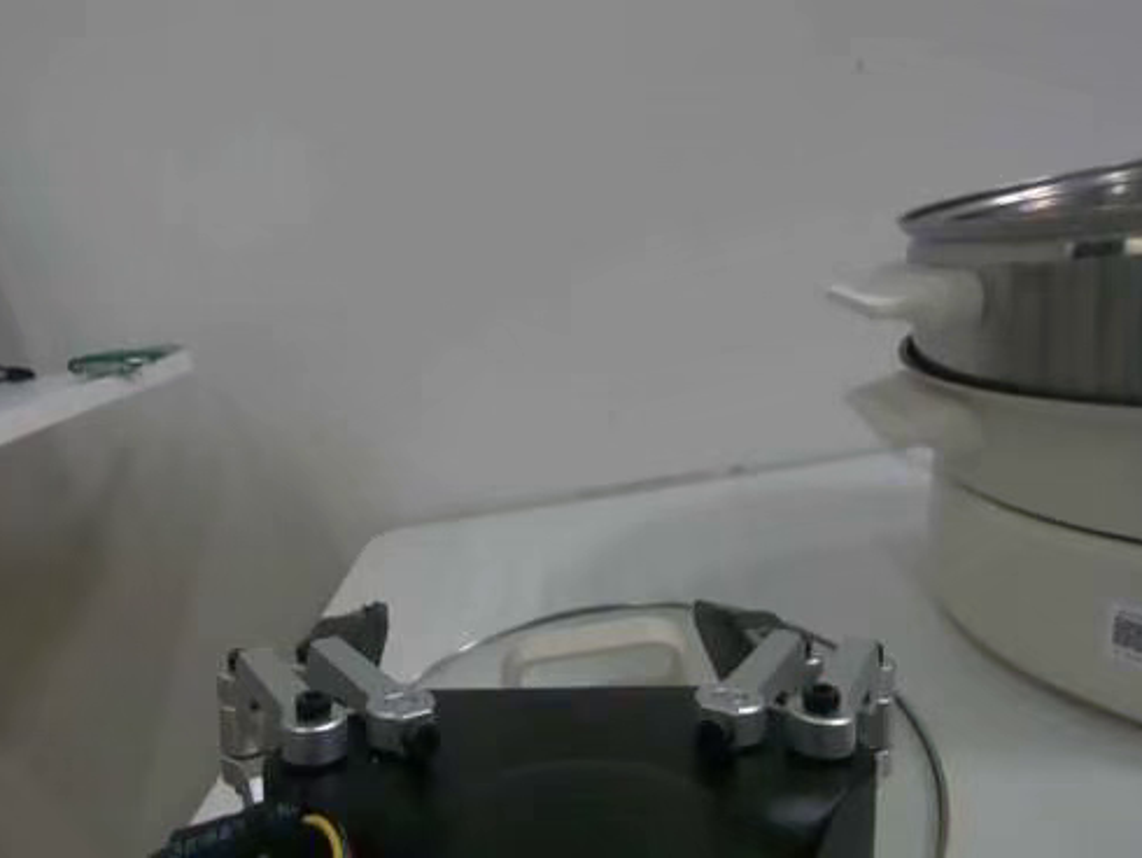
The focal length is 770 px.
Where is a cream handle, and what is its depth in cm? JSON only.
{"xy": [924, 297], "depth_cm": 33.8}
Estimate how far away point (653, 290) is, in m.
0.669
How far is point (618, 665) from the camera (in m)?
0.363
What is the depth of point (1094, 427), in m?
0.296
